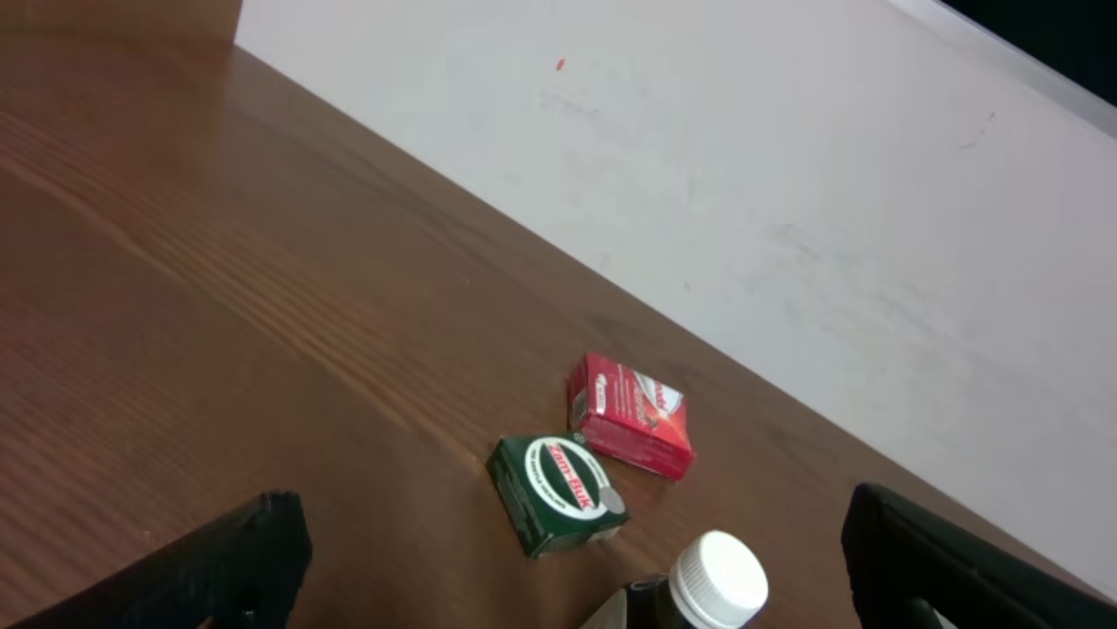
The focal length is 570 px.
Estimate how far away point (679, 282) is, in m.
0.62
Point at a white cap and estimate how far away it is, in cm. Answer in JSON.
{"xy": [719, 582], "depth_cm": 19.1}
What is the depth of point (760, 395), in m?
0.60
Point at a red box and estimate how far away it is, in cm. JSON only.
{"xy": [625, 407], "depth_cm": 38.5}
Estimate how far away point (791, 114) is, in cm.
52.6
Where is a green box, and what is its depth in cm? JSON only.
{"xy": [564, 504], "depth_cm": 30.1}
